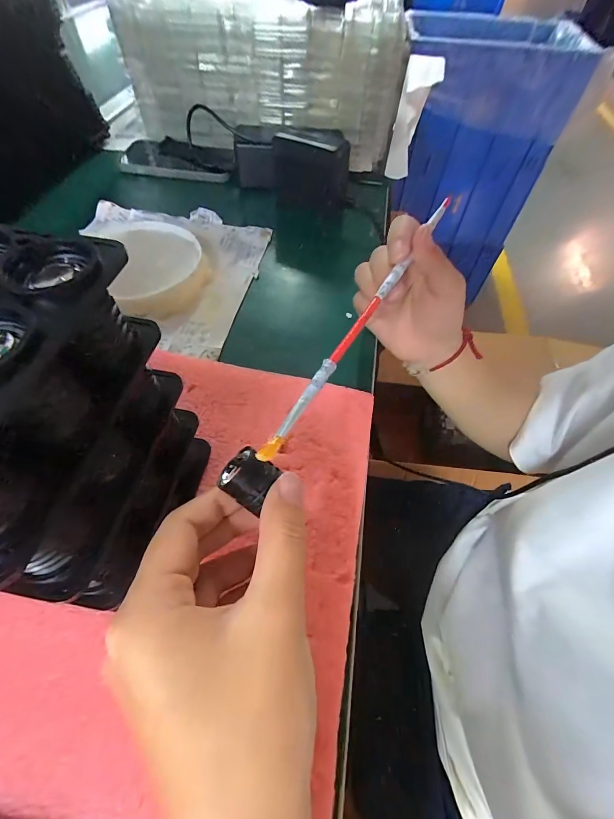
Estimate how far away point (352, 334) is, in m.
0.205
